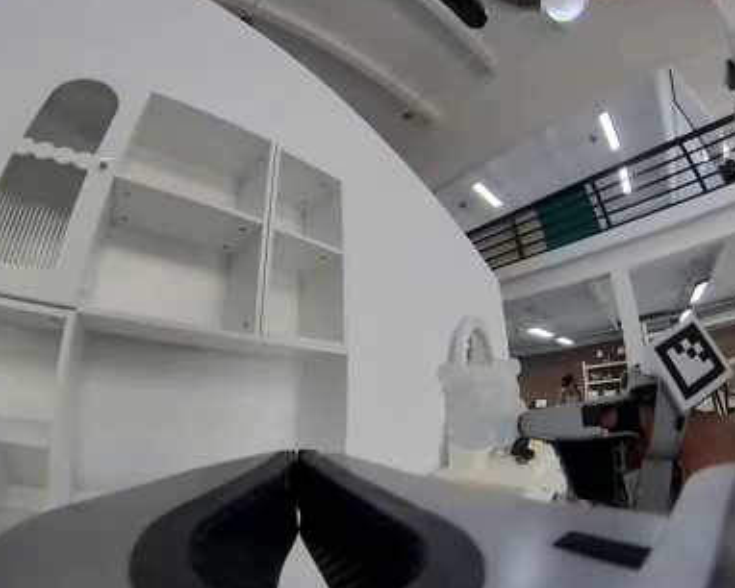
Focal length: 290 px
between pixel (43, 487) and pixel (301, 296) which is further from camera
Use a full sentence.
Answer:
Depth comparison of pixel (43, 487) and pixel (301, 296): the farther is pixel (301, 296).
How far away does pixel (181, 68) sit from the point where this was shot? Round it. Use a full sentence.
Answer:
Measured from the camera, pixel (181, 68) is 92 cm away.
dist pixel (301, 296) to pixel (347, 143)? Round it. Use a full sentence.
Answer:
The Euclidean distance from pixel (301, 296) to pixel (347, 143) measures 100 cm.
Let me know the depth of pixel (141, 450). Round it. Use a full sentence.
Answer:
The distance between the lens and pixel (141, 450) is 56 cm.
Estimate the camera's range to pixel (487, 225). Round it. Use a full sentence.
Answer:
The estimated depth of pixel (487, 225) from the camera is 464 cm.
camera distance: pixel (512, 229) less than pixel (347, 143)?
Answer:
no
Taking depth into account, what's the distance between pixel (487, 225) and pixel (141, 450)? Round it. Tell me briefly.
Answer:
Straight-line distance, pixel (487, 225) to pixel (141, 450): 503 cm.
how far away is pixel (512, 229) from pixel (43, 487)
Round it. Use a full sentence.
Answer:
Pixel (512, 229) lies at a distance from pixel (43, 487) of about 521 cm.
